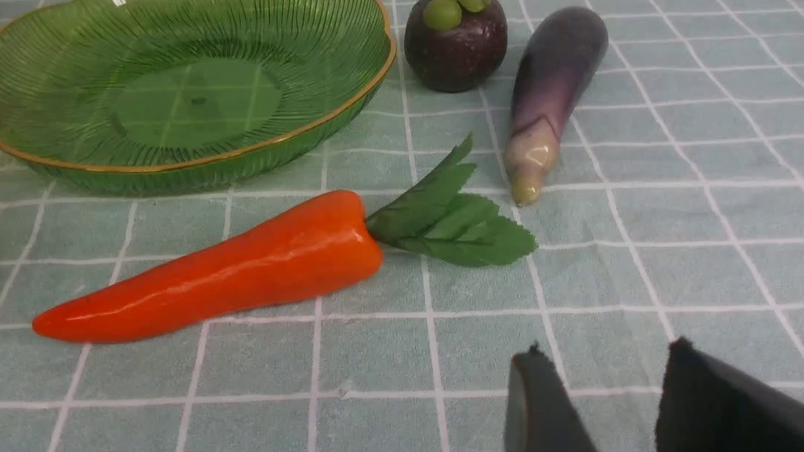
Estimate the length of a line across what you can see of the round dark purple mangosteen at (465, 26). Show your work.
Physical size ≈ 6.3 cm
Opposite edges: (404, 49), (504, 12)
Size in the image = √((504 − 404)² + (49 − 12)²) = 107 px
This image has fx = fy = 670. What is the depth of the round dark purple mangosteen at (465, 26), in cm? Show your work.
Depth = focal length × physical size ÷ size in the image = 670 × 6.3 ÷ 107 = 39.4 cm
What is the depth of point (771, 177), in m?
0.341
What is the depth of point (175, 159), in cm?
37.8
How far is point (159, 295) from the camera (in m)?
0.270
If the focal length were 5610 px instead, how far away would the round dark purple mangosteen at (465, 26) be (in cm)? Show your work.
Depth = focal length × physical size ÷ size in the image = 5610 × 6.3 ÷ 107 = 330.3 cm
